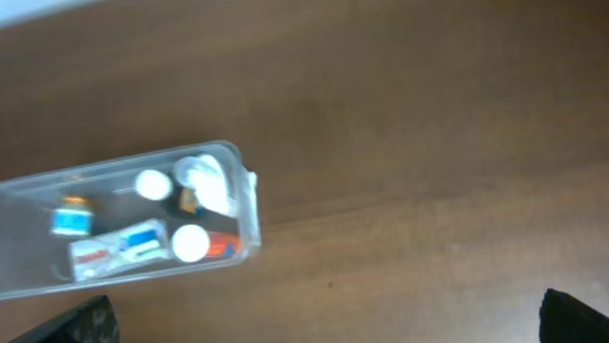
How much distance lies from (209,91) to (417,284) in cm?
37.5

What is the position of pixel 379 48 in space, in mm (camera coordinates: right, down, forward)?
(102, -166, 546)

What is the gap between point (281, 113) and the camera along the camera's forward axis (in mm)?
548

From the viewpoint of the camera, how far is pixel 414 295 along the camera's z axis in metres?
0.473

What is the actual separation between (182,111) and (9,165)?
275 millimetres

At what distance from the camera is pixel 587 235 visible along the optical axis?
1.498 feet

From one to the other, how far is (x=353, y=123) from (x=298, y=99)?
0.269 ft

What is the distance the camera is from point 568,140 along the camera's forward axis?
48.2 centimetres

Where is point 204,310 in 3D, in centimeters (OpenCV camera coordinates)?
(-12.5, 17.4, 51.0)

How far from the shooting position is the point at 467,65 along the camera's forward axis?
0.521 meters

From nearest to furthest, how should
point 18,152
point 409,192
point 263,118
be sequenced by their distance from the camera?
point 409,192, point 263,118, point 18,152

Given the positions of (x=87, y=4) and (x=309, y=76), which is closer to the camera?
(x=309, y=76)

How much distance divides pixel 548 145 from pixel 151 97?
530 millimetres

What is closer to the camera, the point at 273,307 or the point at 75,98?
the point at 273,307

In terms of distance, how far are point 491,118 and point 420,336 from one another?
0.276m

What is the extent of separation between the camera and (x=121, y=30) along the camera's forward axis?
621 mm

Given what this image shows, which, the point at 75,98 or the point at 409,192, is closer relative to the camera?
the point at 409,192

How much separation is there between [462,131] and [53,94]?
0.590 metres

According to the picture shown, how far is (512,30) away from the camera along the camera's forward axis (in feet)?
1.711

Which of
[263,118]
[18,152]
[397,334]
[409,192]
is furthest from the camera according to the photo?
[18,152]

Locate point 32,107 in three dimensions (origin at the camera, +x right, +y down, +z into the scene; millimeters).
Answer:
(-410, -96, 617)

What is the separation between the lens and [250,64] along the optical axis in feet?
1.875

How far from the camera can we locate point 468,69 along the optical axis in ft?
1.705
